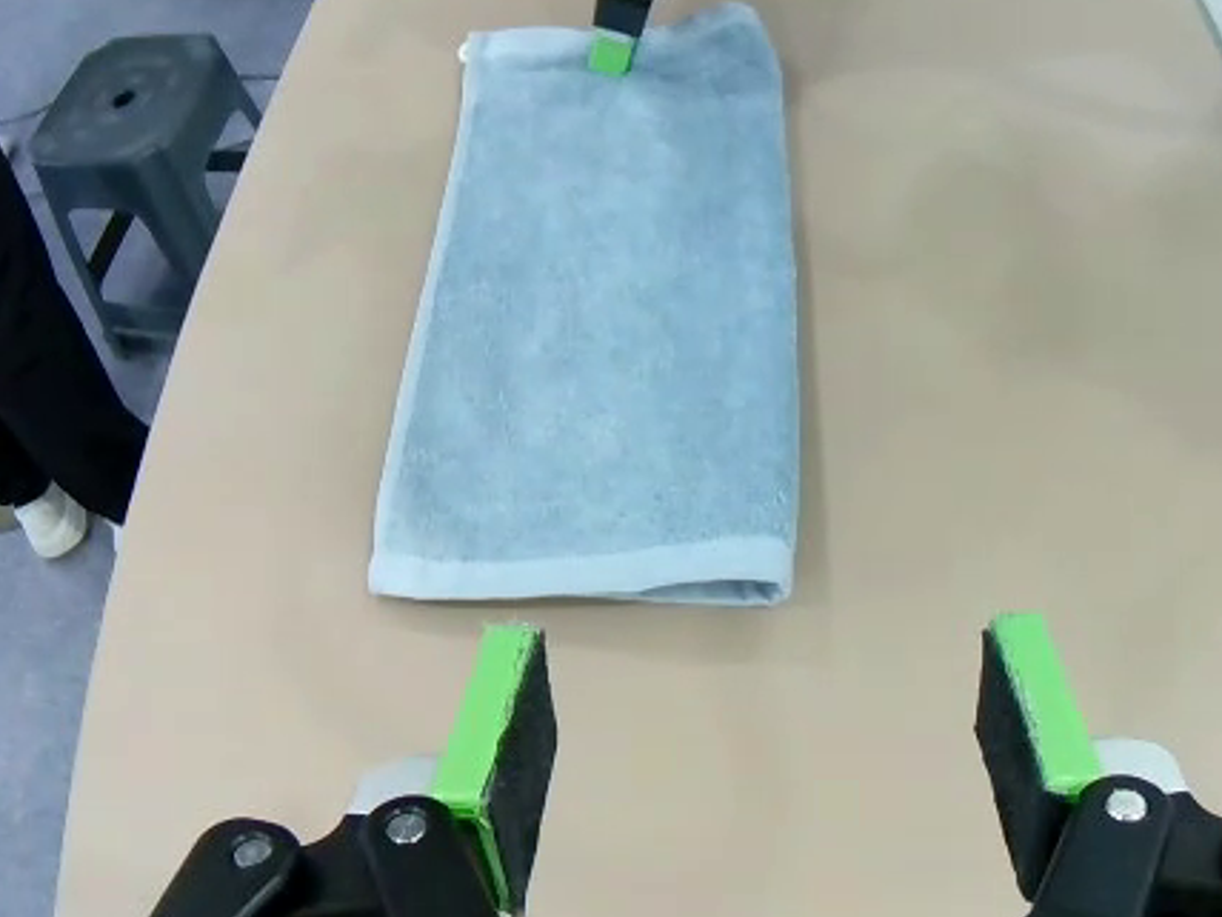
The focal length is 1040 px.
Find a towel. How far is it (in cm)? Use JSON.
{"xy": [592, 441], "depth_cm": 44.2}
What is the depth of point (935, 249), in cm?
51.3
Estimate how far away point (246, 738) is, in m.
0.362
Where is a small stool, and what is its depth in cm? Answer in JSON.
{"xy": [124, 147], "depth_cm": 116.2}
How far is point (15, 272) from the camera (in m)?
0.825
